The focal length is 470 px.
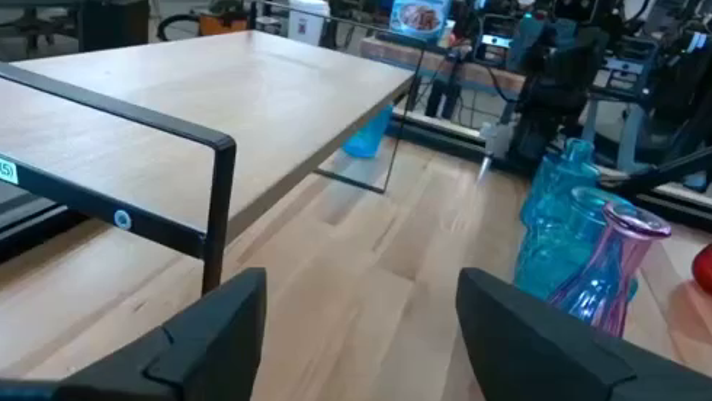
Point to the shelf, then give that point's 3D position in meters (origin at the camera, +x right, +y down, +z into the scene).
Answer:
[192, 80], at (-0.110, -0.080, 0.310)

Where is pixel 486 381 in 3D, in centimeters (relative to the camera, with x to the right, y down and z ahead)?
(2.6, 3.6, 9.4)

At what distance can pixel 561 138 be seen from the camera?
732mm

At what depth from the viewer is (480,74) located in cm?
169.0

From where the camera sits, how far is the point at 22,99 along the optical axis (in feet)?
0.71

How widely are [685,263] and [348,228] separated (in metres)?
0.41

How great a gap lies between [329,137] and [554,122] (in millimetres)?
532

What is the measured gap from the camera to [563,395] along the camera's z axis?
7.1 cm

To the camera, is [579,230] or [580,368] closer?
[580,368]

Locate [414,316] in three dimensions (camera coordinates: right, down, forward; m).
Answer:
(0.046, 0.092, 0.376)

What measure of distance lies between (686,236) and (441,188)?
340 mm

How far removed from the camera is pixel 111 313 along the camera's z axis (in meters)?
0.30

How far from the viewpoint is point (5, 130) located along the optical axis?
0.19 metres

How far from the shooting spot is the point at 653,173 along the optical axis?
687 millimetres

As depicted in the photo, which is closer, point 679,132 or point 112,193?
point 112,193

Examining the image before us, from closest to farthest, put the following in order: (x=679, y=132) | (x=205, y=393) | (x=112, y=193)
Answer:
(x=205, y=393)
(x=112, y=193)
(x=679, y=132)

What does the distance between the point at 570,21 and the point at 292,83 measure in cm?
36.7

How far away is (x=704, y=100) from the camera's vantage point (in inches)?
66.65
